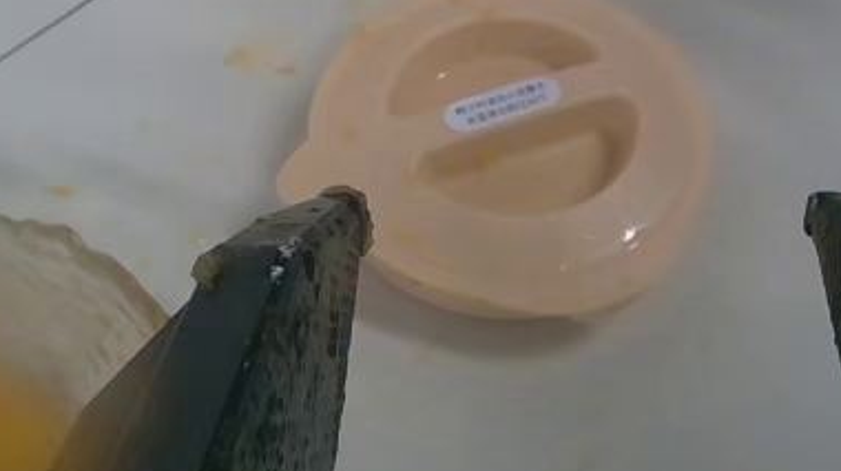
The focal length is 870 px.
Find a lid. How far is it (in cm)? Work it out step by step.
Position in the image: (523, 138)
Opposite edges: (329, 68), (694, 229)
Apparent span = sqrt((694 - 329)**2 + (229 - 68)**2) = 399 px
Real span ~ 13.2 cm
Distance from the camera = focal length * real span / apparent span = 870 * 13.2 / 399 = 28.8 cm
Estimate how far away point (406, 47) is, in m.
0.303
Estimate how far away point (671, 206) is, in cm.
27.1
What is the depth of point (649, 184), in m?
0.274
